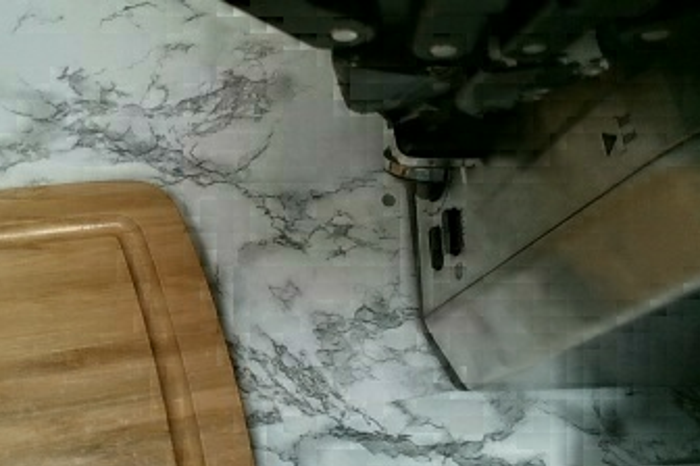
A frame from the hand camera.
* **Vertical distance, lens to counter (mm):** 253
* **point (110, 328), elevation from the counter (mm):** 19
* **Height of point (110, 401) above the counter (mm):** 19
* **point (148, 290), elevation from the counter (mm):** 17
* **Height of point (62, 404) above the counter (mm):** 19
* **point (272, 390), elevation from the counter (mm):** 0
